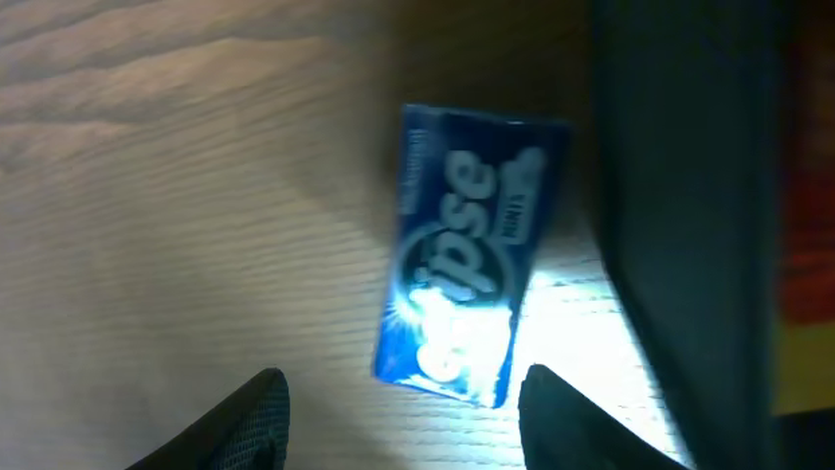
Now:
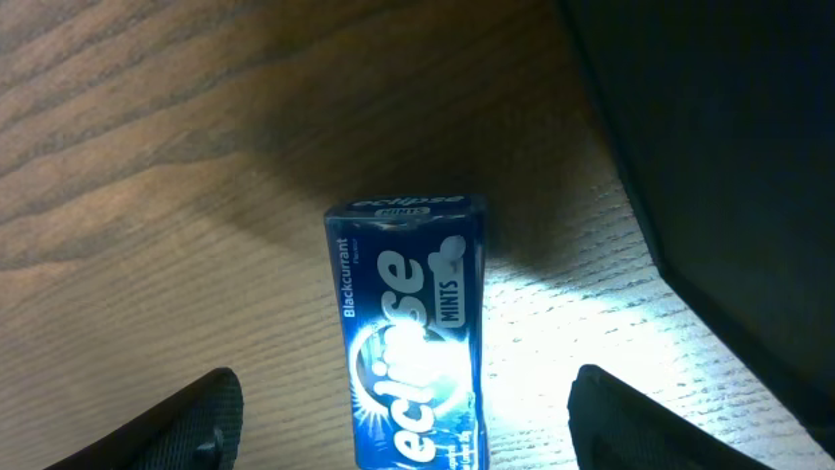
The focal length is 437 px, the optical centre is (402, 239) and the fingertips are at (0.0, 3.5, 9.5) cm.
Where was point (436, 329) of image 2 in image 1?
[492, 243]
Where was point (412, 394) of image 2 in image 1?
[449, 307]
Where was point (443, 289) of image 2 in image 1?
[510, 201]
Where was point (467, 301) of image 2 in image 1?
[532, 219]
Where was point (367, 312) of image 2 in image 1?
[423, 211]
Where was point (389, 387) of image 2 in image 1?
[427, 296]
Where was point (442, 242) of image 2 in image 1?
[522, 151]
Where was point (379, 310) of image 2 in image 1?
[436, 212]
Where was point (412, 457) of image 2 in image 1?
[431, 373]
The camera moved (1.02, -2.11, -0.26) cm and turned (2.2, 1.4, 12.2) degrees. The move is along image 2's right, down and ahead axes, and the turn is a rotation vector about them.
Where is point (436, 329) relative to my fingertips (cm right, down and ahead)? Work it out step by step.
Match in image 1: (492, 243)
Lens distortion: small
Corrected for the turn = (492, 243) rotated by (-2.2, -1.4, -12.2) degrees = (482, 242)
Parallax in y = 242 - 329 = -87 px
Pixels from centre = 242 - 239 = 3 px
Depth = (focal length * move down - pixels from centre * move ahead) / parallax = (437 * (-2.11) - 3 * (-0.26)) / (-87) = (-922.07 - (-0.78)) / (-87) = -921.29 / (-87) = 10.6 cm
Right of the camera = (x - centre x) * depth / focal length = (436 - 402) * 10.6 / 437 = 0.8 cm
Down from the camera = (y - centre y) * depth / focal length = (329 - 239) * 10.6 / 437 = 2.2 cm
Offset = (right, down, depth) - fingertips = (0.8, 2.2, 10.6) - (0.0, 3.5, 9.5) = (0.8, -1.3, 1.1) cm
Is that point where the fingertips would close? no
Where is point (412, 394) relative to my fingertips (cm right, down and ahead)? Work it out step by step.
Match in image 1: (449, 307)
Lens distortion: small
Corrected for the turn = (449, 307) rotated by (-2.2, -1.4, -12.2) degrees = (454, 314)
Parallax in y = 314 - 394 = -80 px
Pixels from centre = 314 - 239 = 75 px
Depth = (focal length * move down - pixels from centre * move ahead) / parallax = (437 * (-2.11) - 75 * (-0.26)) / (-80) = (-922.07 - (-19.5)) / (-80) = -902.57 / (-80) = 11.3 cm
Right of the camera = (x - centre x) * depth / focal length = (412 - 402) * 11.3 / 437 = 0.3 cm
Down from the camera = (y - centre y) * depth / focal length = (394 - 239) * 11.3 / 437 = 4.0 cm
Offset = (right, down, depth) - fingertips = (0.3, 4.0, 11.3) - (0.0, 3.5, 9.5) = (0.3, 0.5, 1.8) cm
Is that point where the fingertips would close? maybe
